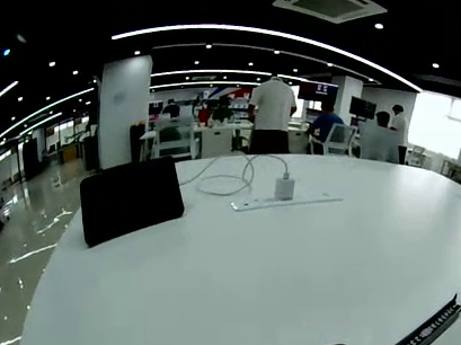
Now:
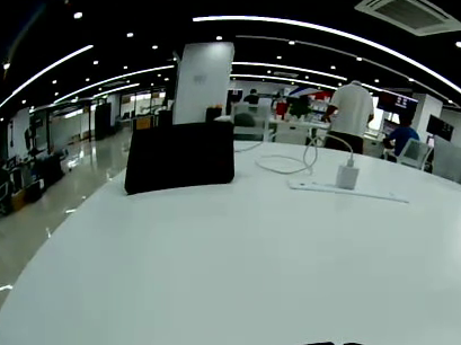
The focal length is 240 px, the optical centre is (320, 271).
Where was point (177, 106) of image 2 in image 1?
[101, 130]
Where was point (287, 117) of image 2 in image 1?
[211, 123]
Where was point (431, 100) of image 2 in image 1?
[351, 81]
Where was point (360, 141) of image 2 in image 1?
[284, 135]
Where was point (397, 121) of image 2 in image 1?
[319, 108]
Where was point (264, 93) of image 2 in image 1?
[183, 100]
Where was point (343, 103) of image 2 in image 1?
[264, 100]
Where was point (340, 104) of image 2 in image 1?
[262, 101]
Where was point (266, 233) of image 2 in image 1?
[231, 262]
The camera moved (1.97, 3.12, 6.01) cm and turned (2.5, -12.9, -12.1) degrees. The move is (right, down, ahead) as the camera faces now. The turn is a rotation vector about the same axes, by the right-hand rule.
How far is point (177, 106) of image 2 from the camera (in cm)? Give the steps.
In image 1: (101, 130)
Lens distortion: too large to triangulate
Depth by eye ≈ 368.0 cm
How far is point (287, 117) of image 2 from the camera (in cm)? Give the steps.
In image 1: (211, 123)
Lens distortion: too large to triangulate
Depth by eye ≈ 288.8 cm
